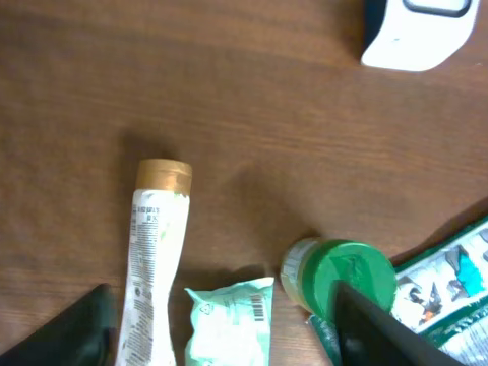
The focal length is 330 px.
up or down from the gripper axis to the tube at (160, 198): down
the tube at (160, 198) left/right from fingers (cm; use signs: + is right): -5.2
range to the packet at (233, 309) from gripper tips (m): 0.196
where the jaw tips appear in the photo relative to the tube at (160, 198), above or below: below
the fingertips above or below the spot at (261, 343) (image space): above
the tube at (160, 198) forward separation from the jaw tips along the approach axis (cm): 16.6
